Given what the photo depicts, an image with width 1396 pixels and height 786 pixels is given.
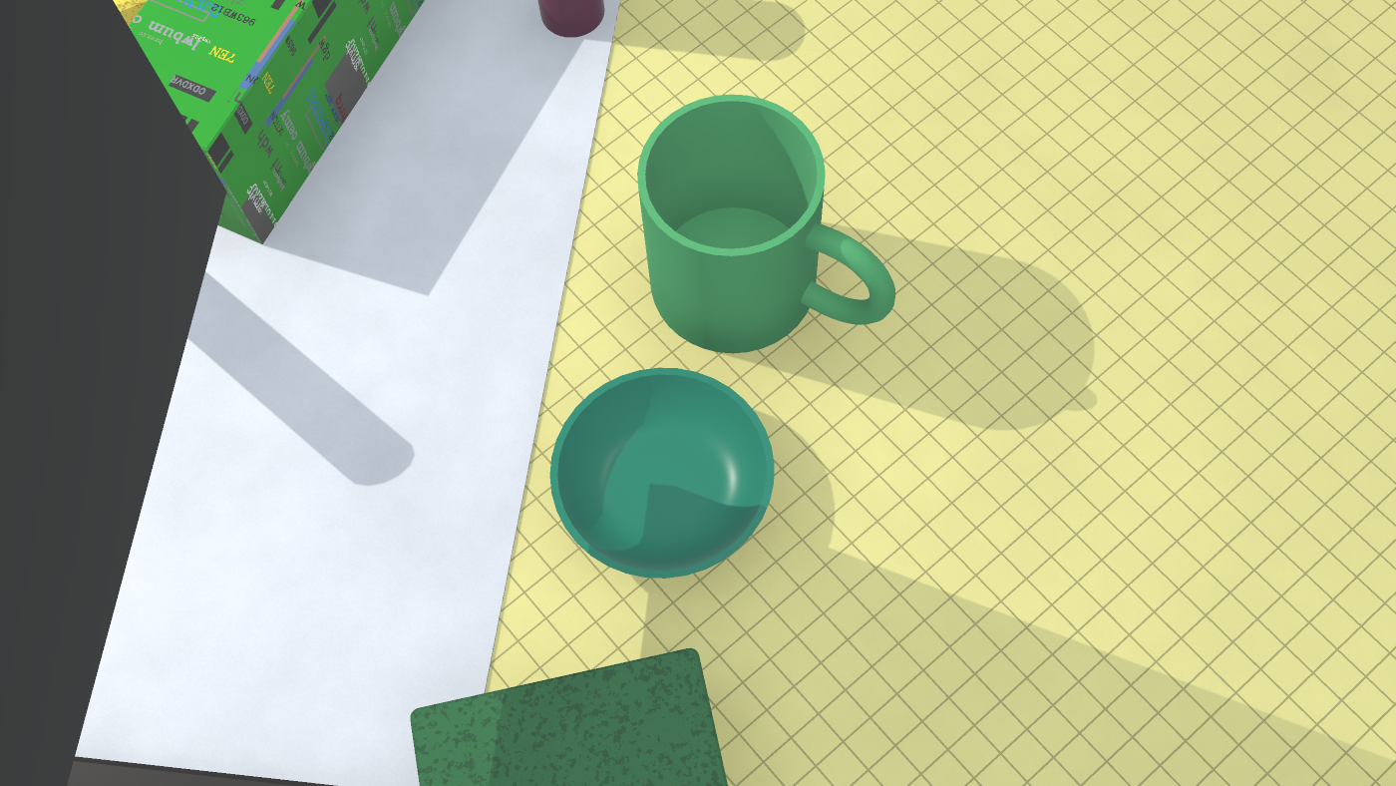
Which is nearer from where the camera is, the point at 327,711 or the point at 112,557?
the point at 112,557

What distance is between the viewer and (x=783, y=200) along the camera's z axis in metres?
0.638

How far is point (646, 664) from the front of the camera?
54.8 cm

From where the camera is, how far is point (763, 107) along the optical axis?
0.585 m

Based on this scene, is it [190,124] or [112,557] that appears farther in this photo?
[190,124]

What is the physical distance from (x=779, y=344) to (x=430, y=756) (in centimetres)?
21.8

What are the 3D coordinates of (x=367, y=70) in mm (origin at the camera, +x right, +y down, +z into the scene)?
(-147, -143, 686)

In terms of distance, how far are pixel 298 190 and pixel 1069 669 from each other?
1.241 ft

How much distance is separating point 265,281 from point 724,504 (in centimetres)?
21.9

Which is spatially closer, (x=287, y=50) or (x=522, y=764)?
(x=522, y=764)

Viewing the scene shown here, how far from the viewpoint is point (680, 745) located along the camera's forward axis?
53.6 centimetres

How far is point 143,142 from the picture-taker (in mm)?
452

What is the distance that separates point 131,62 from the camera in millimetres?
440

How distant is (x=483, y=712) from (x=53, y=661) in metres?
0.160

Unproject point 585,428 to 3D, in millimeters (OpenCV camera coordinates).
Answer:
(-44, 14, 610)

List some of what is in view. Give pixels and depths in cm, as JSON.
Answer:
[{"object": "bowl", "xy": [662, 473], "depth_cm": 61.2}]

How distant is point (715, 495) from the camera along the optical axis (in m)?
0.607

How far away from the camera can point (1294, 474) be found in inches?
23.93
